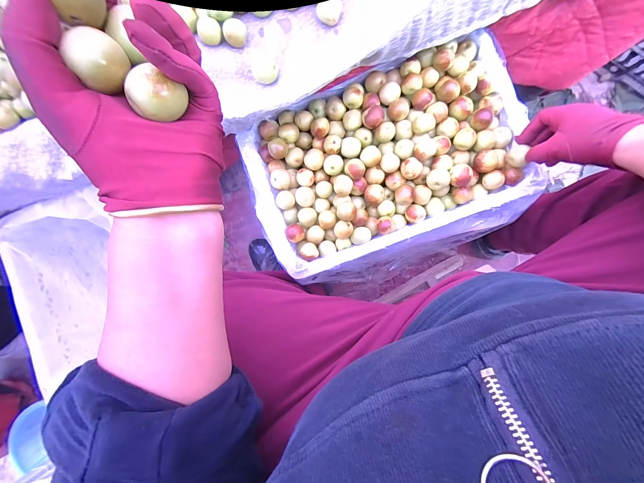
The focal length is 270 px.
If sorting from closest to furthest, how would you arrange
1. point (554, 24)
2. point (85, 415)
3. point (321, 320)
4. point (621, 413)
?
point (621, 413), point (85, 415), point (321, 320), point (554, 24)

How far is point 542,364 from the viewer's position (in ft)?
0.400

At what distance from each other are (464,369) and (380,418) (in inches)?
2.01

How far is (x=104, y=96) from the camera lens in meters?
0.156

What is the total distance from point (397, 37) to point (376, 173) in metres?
0.176

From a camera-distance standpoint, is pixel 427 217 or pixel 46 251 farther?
pixel 46 251

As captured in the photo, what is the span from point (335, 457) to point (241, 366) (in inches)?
5.74

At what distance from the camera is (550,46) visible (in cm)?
43.1

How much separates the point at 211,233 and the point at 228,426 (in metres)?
0.130

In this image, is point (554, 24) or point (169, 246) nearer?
point (169, 246)

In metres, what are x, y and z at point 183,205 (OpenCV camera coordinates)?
(-0.085, -0.022, 0.169)

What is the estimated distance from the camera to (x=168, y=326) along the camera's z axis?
0.168 meters

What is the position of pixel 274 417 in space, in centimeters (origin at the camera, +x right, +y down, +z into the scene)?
(-4.2, 15.7, 24.4)

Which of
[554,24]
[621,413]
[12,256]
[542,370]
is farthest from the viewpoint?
[12,256]

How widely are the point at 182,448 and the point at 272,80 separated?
38.2 centimetres

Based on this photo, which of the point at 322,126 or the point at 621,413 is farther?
the point at 322,126

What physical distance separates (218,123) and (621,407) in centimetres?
25.1

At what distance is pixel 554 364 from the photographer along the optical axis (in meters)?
0.119

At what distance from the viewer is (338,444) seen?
0.434 ft

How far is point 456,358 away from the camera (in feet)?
0.488

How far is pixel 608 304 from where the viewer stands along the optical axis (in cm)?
13.6

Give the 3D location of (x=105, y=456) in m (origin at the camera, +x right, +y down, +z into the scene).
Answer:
(-0.118, 0.117, 0.149)

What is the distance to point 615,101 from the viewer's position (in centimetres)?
63.7
